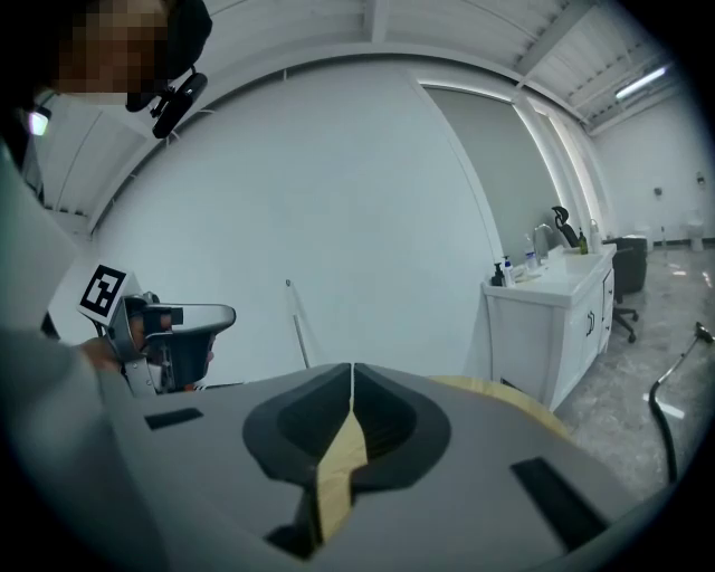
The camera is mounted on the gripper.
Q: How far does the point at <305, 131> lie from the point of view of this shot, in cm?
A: Looks like 75.5 cm.
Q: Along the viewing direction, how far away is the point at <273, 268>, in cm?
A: 78.2 cm from the camera.
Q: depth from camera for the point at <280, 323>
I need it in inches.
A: Close to 31.4 in.
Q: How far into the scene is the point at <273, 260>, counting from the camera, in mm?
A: 782 mm from the camera.
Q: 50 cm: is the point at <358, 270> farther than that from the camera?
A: Yes.
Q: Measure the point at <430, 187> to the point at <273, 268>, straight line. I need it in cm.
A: Just about 91.9 cm.
